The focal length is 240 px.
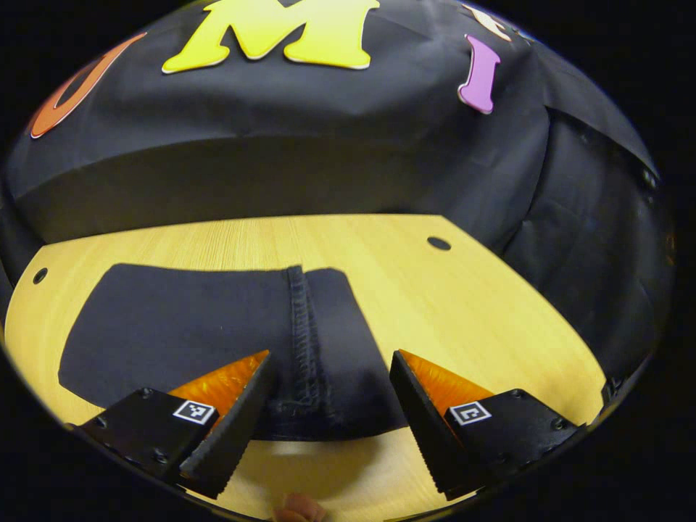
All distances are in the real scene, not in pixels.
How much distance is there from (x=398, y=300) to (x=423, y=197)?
362 millimetres

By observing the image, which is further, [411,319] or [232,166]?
[232,166]

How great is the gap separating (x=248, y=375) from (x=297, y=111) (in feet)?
1.272

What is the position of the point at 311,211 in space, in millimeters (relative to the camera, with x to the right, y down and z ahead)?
(-76, -119, 471)

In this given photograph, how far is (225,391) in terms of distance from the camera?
8.6 cm

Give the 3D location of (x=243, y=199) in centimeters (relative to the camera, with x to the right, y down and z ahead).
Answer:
(-19.5, -13.3, 39.3)

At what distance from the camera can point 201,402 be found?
0.231 ft

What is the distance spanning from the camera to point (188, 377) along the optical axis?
0.141m

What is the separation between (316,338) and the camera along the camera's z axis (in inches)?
8.35

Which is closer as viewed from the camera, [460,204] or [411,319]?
[411,319]

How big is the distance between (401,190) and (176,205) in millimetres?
475

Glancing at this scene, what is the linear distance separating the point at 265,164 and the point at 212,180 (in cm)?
9.9

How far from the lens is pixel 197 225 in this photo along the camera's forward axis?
37.9 centimetres

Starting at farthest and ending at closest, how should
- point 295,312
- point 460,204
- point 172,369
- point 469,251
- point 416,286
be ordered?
point 460,204
point 469,251
point 416,286
point 295,312
point 172,369

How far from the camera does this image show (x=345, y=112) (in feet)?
1.042

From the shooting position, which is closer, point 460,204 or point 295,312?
point 295,312

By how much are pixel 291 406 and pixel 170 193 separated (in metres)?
0.418

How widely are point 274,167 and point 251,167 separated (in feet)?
0.131

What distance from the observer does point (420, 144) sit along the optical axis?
0.418 m

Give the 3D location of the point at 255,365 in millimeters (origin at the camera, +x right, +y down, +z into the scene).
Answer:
(-58, 74, 124)

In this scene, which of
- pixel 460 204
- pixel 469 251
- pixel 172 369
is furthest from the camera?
pixel 460 204

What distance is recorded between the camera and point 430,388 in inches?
3.85

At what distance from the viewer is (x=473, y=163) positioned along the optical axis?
478mm
